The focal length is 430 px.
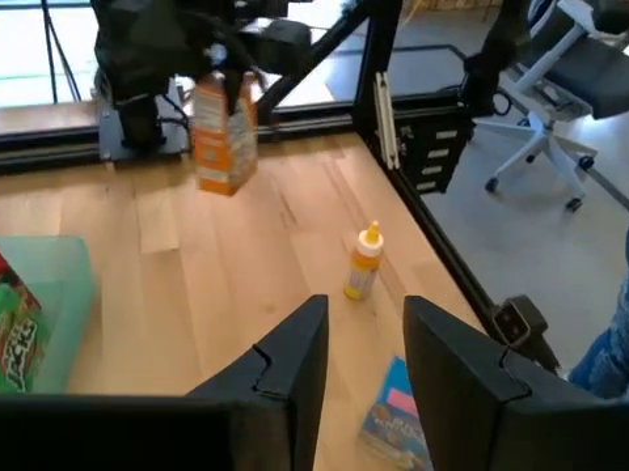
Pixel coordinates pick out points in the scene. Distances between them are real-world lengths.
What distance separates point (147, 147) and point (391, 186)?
37.5 centimetres

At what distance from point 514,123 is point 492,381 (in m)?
2.598

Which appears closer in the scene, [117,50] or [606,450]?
[606,450]

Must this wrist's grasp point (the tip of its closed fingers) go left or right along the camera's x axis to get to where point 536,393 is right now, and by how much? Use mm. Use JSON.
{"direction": "right", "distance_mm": 19}

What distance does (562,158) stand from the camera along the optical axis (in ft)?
6.569

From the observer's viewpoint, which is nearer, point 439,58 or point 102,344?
point 102,344

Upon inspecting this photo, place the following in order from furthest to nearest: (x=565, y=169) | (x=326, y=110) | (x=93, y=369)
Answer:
(x=565, y=169), (x=326, y=110), (x=93, y=369)

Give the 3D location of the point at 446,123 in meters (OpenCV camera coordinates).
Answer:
(0.249, -0.211, 0.796)

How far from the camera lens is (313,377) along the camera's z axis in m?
0.077

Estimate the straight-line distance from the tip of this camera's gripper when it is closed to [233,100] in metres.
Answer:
0.364

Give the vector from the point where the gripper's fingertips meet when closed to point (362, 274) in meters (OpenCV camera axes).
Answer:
(0.041, 0.024, 0.371)

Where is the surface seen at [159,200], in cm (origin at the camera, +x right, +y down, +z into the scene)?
(-21.7, -4.8, 59.8)

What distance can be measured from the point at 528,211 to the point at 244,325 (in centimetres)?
178.5

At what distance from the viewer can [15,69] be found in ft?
6.942

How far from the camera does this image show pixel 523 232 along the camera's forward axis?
1.815 m

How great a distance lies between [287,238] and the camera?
574mm

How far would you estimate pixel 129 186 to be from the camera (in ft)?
2.010

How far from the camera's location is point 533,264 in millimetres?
1691

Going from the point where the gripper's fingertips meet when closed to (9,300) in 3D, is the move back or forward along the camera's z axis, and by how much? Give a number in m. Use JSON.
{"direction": "forward", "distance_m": 0.243}

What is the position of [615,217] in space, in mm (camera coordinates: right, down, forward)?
(1409, -83, 1937)

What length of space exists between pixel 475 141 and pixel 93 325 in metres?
2.166

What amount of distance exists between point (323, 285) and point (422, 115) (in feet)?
1.369

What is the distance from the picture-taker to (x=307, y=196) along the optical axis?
634 mm

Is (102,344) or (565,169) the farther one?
(565,169)

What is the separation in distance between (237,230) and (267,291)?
105 mm

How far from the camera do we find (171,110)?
2.256ft

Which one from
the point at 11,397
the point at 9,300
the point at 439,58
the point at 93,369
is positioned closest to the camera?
the point at 11,397
